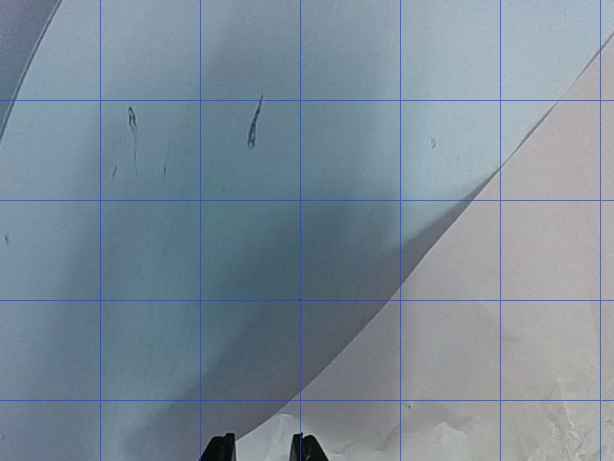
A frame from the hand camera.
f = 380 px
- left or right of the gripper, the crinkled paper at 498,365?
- Right.
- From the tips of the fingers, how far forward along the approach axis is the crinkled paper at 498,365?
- 5 centimeters.
